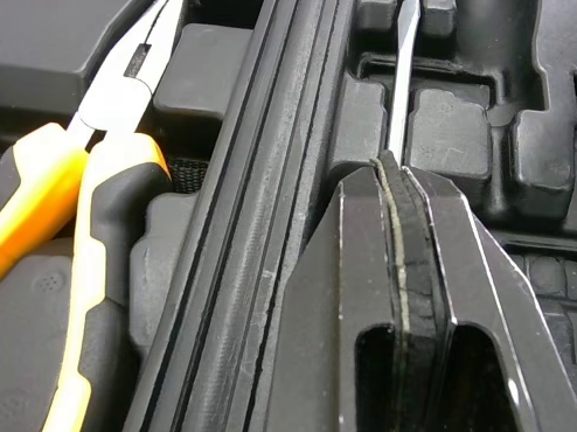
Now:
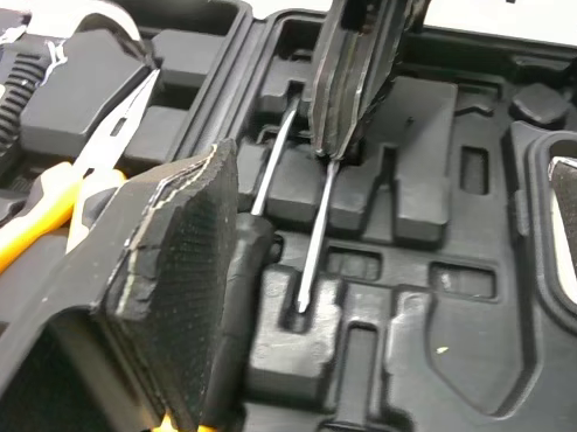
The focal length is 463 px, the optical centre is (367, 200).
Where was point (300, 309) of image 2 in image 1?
hidden
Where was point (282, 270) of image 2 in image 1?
hidden
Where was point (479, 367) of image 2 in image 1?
out of view
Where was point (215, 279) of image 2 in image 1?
on the gripper
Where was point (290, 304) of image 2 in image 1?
hidden
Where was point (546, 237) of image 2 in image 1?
out of view
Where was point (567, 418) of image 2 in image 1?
out of view
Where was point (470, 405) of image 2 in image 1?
out of view
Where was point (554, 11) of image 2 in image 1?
out of view
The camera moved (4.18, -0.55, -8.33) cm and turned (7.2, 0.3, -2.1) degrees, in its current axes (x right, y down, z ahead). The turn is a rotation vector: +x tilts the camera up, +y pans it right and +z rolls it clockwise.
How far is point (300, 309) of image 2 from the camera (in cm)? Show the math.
In image 1: hidden, so can't triangulate
Depth ≈ 17.2 cm
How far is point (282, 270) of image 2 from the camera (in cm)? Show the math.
In image 1: hidden, so can't triangulate
Depth ≈ 18.0 cm
